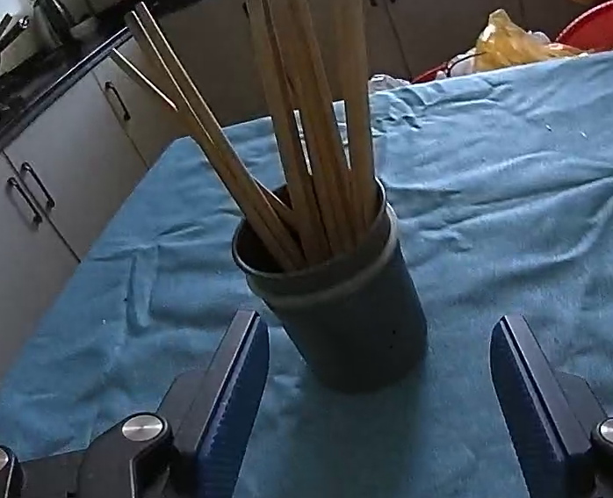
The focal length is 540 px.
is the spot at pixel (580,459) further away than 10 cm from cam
no

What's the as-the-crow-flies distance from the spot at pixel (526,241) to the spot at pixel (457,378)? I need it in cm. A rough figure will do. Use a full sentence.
The actual distance between the spot at pixel (526,241) and the spot at pixel (457,378) is close to 11 cm.

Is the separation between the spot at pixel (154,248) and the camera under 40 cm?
no

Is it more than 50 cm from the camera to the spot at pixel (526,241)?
no

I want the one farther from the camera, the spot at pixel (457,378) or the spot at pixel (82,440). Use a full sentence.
Between the spot at pixel (457,378) and the spot at pixel (82,440), the object deeper in the scene is the spot at pixel (82,440).

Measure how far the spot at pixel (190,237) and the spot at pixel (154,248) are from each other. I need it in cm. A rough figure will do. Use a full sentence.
The actual distance between the spot at pixel (190,237) and the spot at pixel (154,248) is close to 4 cm.

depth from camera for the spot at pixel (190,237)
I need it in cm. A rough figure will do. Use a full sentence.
From the lens, the spot at pixel (190,237) is about 50 cm away.

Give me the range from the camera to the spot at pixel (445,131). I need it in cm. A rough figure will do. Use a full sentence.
In this image, the depth of the spot at pixel (445,131) is roughly 47 cm.

